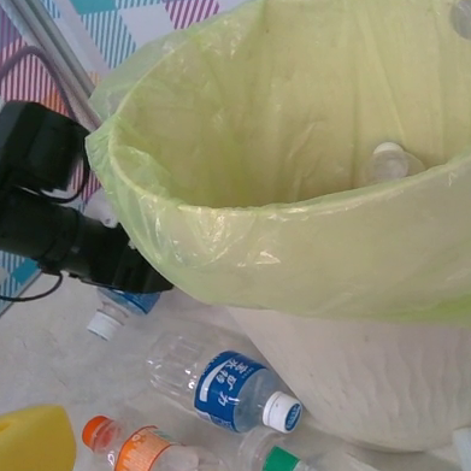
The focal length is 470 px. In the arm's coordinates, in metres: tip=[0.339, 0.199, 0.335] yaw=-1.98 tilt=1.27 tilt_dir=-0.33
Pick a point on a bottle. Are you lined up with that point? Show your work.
Bottle: pixel (223, 386)
Spot straight below the gripper: below the picture
Gap right in the picture ≈ -0.139 m
Gap up in the picture ≈ 0.173 m
Picture right, in the arm's axes = (cos(yaw), sin(yaw)) = (cos(-1.98), sin(-1.98)) = (-0.398, -0.917)
Picture up, in the arm's axes = (-sin(yaw), cos(yaw)) = (0.917, -0.398)
Move = gap right * picture right + gap up * picture up = -0.139 * (-0.398, -0.917) + 0.173 * (0.917, -0.398) = (0.214, 0.059) m
Goal = tip + move = (0.339, 0.199) + (0.214, 0.059) = (0.553, 0.258) m
Length of the move = sqrt(0.214^2 + 0.059^2) = 0.222 m
Lined up (within 0.02 m)? 0.222 >= 0.02, so no
